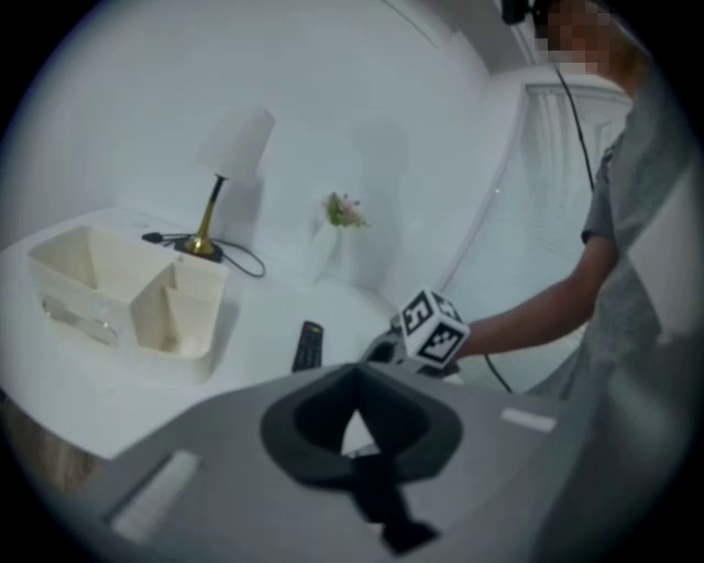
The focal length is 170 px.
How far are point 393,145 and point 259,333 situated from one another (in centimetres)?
78.0

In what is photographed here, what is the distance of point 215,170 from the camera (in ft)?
0.763

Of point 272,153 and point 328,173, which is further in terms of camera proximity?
point 328,173

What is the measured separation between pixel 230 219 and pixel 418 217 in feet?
2.542

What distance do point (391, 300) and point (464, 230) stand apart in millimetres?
438

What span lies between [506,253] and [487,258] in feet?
0.246

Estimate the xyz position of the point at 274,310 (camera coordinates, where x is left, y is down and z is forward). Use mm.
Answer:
(169, 59, 329)

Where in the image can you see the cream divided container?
(128, 291)

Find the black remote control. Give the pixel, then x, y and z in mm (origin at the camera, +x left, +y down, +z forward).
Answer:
(308, 343), at (81, 109, 280)

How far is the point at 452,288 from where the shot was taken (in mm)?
602

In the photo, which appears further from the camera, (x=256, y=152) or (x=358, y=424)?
(x=256, y=152)

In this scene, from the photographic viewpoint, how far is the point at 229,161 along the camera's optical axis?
0.801ft

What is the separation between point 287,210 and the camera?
53.0 centimetres

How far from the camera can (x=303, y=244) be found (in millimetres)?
607

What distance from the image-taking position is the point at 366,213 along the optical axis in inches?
25.41

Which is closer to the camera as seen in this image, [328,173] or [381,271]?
[328,173]

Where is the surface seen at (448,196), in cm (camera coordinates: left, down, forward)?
(-42.8, -39.5, 64.7)

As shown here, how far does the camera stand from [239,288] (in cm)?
32.5

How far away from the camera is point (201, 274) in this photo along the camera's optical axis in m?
0.162
